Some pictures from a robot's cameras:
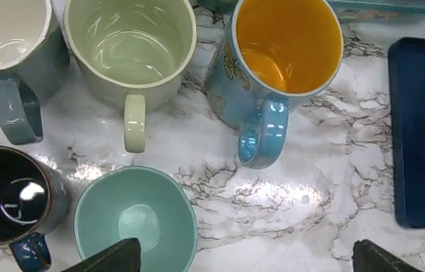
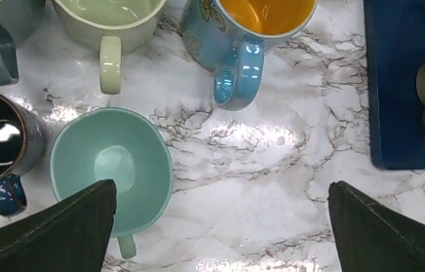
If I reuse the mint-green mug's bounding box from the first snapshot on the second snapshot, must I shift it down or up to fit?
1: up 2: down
1

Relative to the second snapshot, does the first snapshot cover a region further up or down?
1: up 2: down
1

